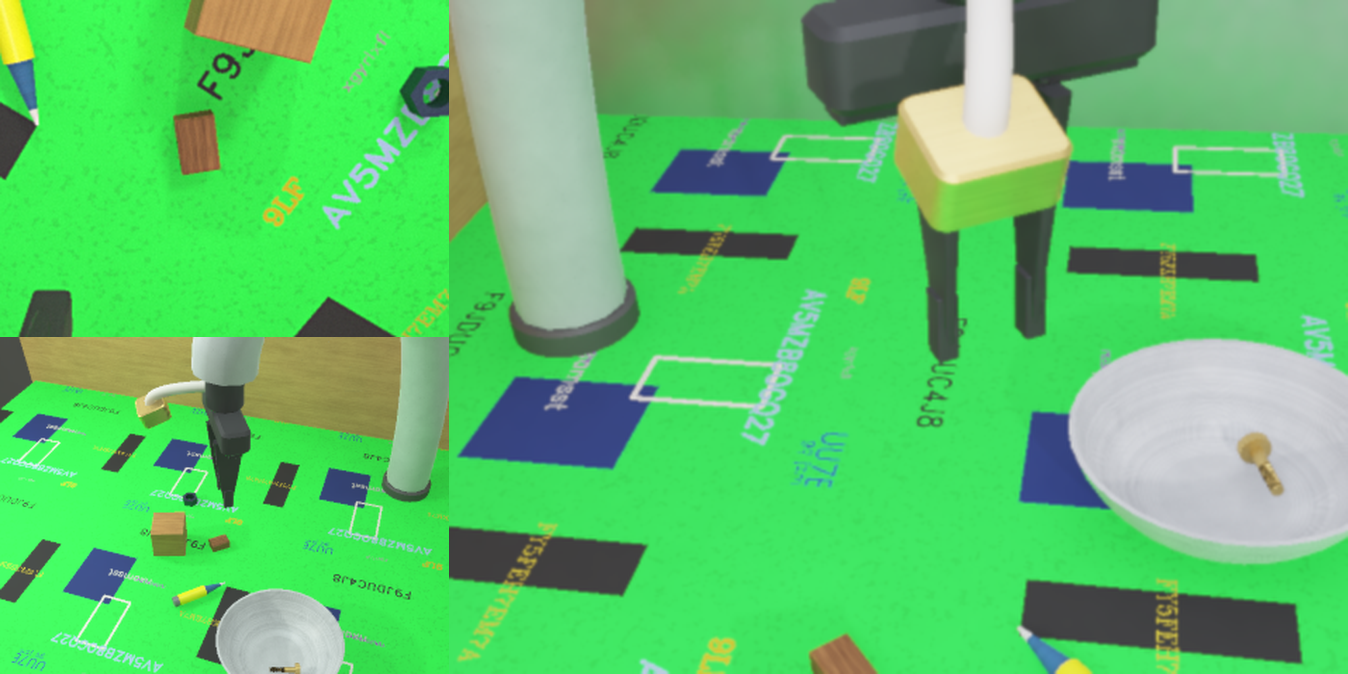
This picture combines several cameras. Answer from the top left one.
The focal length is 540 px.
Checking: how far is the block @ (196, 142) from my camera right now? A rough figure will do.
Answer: The distance between the camera and the block @ (196, 142) comes out to 30 cm.
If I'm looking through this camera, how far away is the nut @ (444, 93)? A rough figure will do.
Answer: The nut @ (444, 93) lies at roughly 32 cm from the camera.
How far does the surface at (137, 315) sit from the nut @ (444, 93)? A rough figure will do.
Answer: distance from the nut @ (444, 93) to the surface at (137, 315) is roughly 22 cm
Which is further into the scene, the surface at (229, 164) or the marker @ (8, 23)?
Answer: Of the surface at (229, 164) and the marker @ (8, 23), the more distant from the viewpoint is the surface at (229, 164).
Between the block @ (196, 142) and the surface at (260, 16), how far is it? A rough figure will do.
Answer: The block @ (196, 142) lies at a distance from the surface at (260, 16) of about 8 cm.
